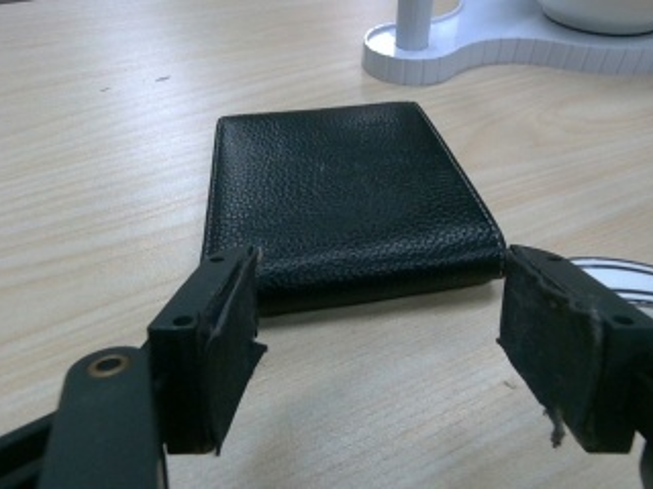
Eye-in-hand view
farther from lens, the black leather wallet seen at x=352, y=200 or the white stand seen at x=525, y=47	The white stand.
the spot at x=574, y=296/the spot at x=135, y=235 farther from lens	The spot at x=135, y=235.
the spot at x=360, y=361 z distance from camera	125 mm.
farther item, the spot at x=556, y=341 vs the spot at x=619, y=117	The spot at x=619, y=117.
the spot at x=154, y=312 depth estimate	139 mm.
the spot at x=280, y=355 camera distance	127 mm.
